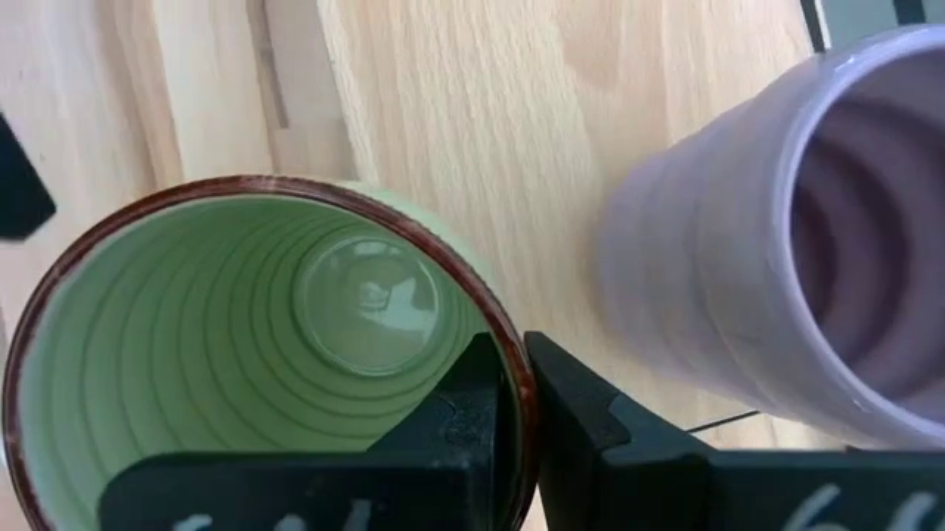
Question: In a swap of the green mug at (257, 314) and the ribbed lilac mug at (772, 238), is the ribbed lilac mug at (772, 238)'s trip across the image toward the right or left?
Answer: left

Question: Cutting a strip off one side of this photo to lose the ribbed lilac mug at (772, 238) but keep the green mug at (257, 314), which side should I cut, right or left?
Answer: right

